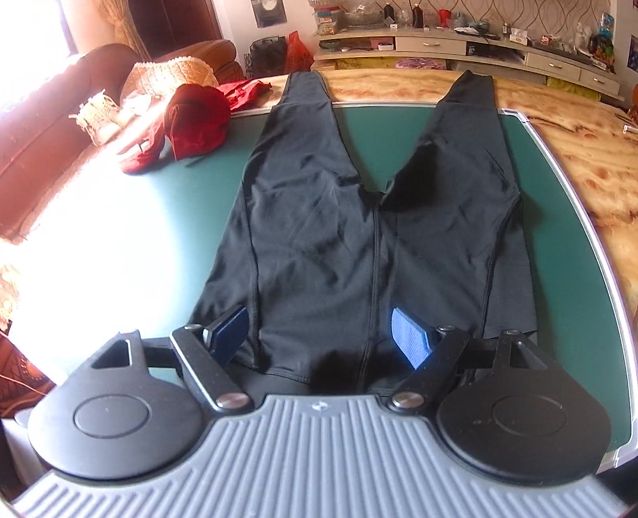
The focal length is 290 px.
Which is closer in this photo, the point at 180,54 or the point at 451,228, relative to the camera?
the point at 451,228

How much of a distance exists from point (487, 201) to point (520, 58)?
6.575ft

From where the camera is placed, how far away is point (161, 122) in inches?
20.16

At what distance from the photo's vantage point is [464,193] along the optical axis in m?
0.330

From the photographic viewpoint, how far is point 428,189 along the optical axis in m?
0.343

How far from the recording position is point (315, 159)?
41.7cm

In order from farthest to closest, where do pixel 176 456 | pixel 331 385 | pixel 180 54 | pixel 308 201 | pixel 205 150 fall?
1. pixel 180 54
2. pixel 205 150
3. pixel 308 201
4. pixel 331 385
5. pixel 176 456

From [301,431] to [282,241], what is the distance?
0.281 metres

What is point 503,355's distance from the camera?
67mm

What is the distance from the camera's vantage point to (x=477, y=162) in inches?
14.23

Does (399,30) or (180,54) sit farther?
(399,30)

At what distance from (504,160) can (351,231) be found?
25.9 cm

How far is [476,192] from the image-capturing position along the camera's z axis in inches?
12.87

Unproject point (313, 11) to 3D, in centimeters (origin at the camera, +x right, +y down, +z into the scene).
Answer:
(-5.6, -167.3, 163.3)

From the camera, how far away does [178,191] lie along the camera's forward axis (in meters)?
0.432

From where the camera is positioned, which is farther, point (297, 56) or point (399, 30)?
point (297, 56)

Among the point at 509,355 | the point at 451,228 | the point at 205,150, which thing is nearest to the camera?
the point at 509,355

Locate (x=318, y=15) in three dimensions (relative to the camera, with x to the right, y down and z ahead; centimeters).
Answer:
(-2.1, -156.1, 156.8)

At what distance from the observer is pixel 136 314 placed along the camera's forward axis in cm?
29.2

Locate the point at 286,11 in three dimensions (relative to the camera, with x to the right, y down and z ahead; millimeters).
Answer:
(-256, -1725, 1668)

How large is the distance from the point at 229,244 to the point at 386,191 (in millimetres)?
191

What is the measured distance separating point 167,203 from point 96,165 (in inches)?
31.27

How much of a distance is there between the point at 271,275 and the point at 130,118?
1324 millimetres
